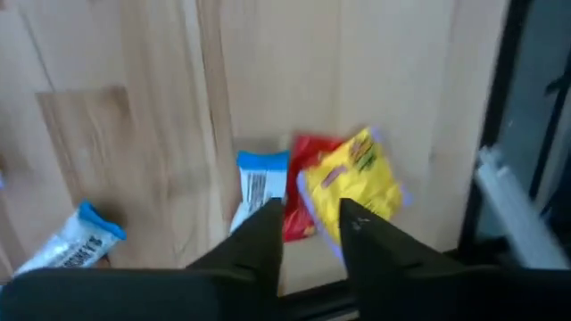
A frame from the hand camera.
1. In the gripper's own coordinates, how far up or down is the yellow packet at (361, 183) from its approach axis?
Down by 3.0 cm.
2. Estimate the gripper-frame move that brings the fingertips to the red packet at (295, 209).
Left by 0.4 cm, then down by 4.9 cm, then forward by 9.1 cm.
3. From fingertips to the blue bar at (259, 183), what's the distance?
7.9 cm.
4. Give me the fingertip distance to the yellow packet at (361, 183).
11.0 cm.
